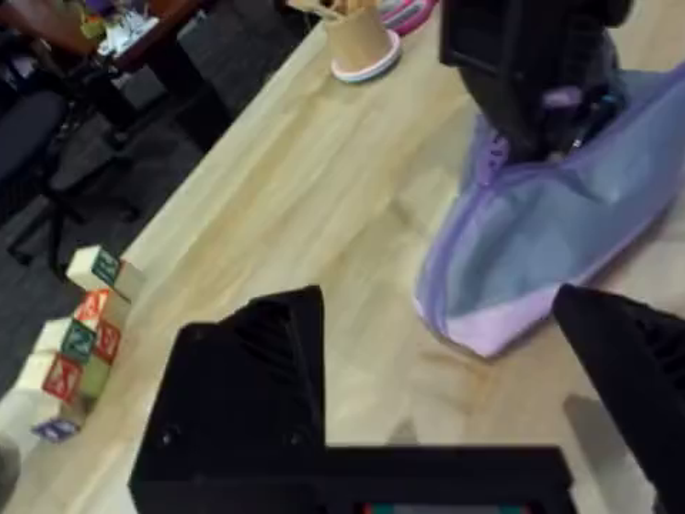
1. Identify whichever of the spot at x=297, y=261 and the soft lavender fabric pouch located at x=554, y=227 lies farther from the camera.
In this photo, of the spot at x=297, y=261 and the soft lavender fabric pouch located at x=554, y=227, the more distant one is the spot at x=297, y=261.
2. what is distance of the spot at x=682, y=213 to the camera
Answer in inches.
From where the picture was taken, the spot at x=682, y=213 is about 13.4 inches away.
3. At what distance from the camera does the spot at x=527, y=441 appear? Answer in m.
The spot at x=527, y=441 appears at a camera distance of 0.293 meters.
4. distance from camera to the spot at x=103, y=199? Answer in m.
The spot at x=103, y=199 appears at a camera distance of 2.322 meters.
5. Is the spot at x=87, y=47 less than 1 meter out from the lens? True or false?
false
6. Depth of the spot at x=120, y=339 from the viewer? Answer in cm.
Relative to the camera, the spot at x=120, y=339 sits at a depth of 47.4 centimeters.
